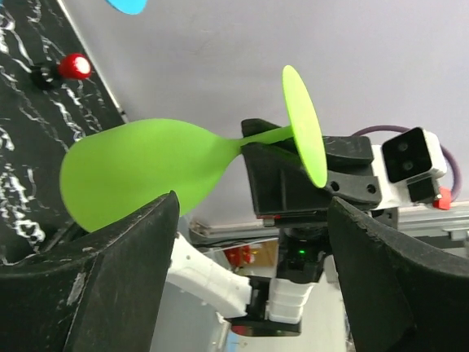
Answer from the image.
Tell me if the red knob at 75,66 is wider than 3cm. Yes.
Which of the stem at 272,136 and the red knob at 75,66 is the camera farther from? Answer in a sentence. Depth comparison of the stem at 272,136 and the red knob at 75,66: the farther is the red knob.
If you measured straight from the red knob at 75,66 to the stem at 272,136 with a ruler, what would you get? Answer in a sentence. The Euclidean distance from the red knob at 75,66 to the stem at 272,136 measures 14.5in.
